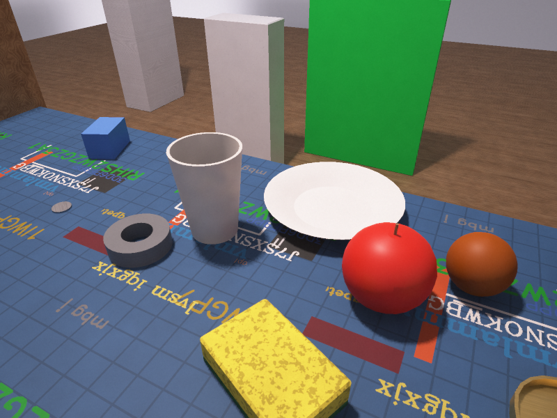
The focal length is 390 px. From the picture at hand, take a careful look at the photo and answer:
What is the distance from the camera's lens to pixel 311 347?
282mm

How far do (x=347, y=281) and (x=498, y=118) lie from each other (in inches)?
101.81

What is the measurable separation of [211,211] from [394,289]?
18.8cm

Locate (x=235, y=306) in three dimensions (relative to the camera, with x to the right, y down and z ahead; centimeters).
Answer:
(-3.8, 8.7, 34.9)

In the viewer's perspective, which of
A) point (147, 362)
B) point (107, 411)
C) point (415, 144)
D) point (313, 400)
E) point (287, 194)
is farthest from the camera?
point (415, 144)

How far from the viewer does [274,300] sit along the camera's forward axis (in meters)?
0.35

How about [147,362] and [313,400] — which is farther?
[147,362]

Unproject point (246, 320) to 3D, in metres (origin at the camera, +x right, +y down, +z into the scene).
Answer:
(-0.024, 0.086, 0.302)

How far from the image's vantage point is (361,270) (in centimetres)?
31.1

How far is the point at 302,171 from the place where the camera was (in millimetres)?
512

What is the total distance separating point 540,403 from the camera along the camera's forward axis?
0.895 feet

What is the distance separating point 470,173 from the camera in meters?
1.91

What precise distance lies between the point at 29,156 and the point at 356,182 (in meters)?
0.48

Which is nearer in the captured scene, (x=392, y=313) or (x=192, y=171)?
(x=392, y=313)

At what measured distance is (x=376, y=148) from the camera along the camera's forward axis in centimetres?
190.5

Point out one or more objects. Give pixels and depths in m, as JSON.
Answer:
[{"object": "sponge", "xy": [273, 367], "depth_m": 0.270}, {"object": "ball", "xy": [481, 264], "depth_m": 0.325}, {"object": "coin", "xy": [61, 207], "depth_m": 0.474}]

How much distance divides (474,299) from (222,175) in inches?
10.03

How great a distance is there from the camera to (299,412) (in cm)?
24.4
